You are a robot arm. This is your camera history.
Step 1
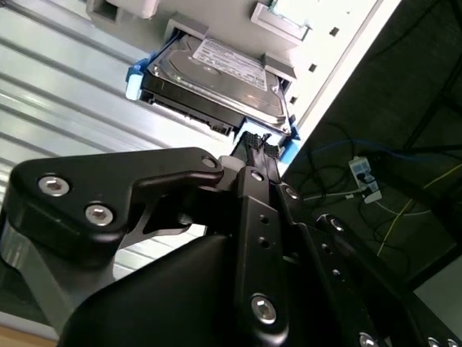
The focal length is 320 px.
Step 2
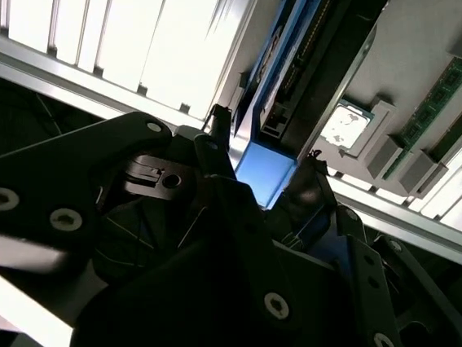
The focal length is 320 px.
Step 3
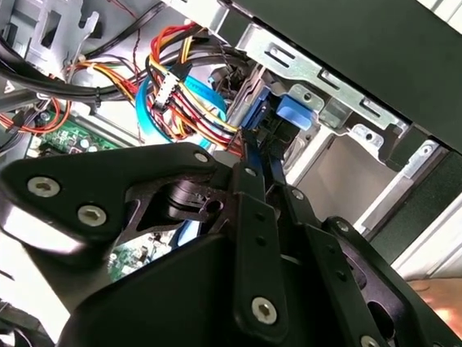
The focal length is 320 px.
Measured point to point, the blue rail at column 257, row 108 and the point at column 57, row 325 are 125 mm apart.
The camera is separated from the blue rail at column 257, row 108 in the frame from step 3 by 162 mm.
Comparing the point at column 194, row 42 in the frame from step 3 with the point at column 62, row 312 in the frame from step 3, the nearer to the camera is the point at column 62, row 312 in the frame from step 3.
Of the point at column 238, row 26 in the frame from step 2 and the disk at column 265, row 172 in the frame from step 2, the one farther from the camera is the point at column 238, row 26 in the frame from step 2.
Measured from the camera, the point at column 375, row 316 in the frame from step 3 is 98 mm away.
